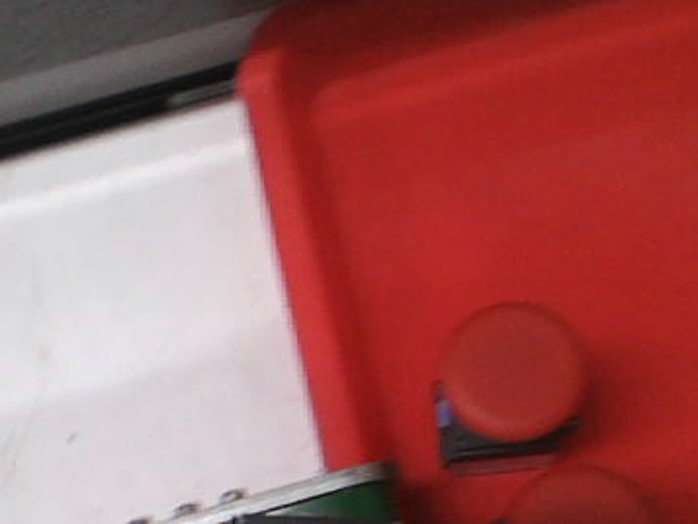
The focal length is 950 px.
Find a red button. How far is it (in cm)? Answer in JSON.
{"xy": [515, 376], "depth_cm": 24.2}
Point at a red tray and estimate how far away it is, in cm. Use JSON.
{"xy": [614, 126], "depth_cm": 33.5}
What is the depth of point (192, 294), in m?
0.35
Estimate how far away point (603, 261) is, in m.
0.32
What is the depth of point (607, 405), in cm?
30.7
